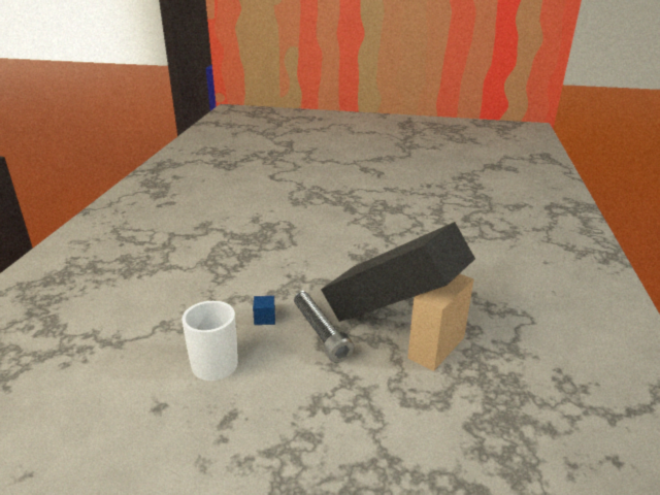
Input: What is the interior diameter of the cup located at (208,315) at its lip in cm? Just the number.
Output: 4.5
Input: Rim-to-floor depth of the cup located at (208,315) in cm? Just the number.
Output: 6.2
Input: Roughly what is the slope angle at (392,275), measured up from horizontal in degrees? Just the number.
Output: 90
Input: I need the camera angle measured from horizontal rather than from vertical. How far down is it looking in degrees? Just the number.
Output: 30
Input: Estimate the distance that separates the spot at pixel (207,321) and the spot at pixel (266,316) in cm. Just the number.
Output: 7.8
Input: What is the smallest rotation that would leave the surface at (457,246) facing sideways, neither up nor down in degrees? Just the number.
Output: 40
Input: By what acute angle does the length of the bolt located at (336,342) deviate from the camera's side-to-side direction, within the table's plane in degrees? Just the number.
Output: 64
